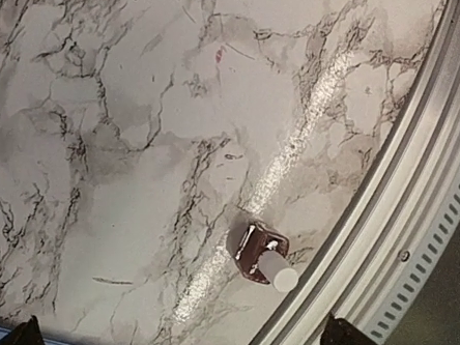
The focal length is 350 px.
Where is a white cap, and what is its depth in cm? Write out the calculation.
Position in the image: (275, 267)
Edges: (268, 279), (288, 262)
Span in pixels = sqrt((288 - 268)**2 + (279 - 262)**2) = 26 px
Real span ~ 1.5 cm
Distance = focal length * real span / span in pixels = 350 * 1.5 / 26 = 20.2 cm
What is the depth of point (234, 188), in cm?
24.0
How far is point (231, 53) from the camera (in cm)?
23.1
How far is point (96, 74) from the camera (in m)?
0.226
